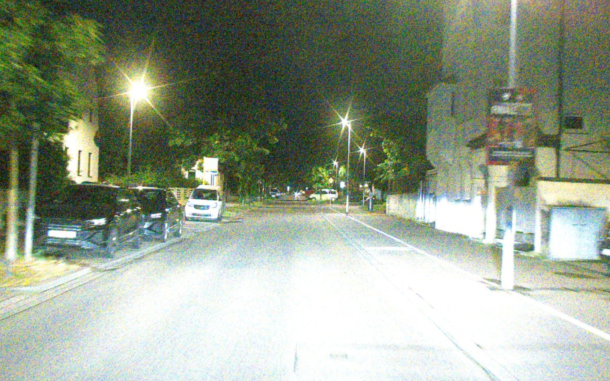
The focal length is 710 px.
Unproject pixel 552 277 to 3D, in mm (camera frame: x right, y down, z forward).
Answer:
(4429, 1490, 12656)

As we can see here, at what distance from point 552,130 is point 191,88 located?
27116mm

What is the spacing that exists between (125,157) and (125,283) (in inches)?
1491

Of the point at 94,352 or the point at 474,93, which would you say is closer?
the point at 94,352

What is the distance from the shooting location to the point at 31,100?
1127 cm

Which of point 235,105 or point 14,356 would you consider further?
point 235,105

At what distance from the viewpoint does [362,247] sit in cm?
1942

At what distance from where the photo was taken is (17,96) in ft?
35.4

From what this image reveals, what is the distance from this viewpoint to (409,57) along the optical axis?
64.7 m

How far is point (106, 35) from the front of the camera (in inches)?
465

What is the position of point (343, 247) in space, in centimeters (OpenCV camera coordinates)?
(108, 153, 1994)

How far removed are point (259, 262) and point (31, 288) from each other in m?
5.60

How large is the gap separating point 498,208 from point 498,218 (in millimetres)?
297

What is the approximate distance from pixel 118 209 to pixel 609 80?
50.0 feet

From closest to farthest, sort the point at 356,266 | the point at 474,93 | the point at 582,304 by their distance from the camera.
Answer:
the point at 582,304
the point at 356,266
the point at 474,93

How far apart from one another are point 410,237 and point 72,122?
46.9 ft

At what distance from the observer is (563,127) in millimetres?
21708

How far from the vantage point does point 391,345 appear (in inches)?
283

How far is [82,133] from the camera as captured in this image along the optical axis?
40124 millimetres

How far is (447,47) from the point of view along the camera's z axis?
97.4 ft

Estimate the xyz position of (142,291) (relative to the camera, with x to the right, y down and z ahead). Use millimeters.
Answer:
(-2433, 1441, 10675)

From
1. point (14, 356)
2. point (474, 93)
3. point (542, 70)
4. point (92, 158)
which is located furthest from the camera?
point (92, 158)
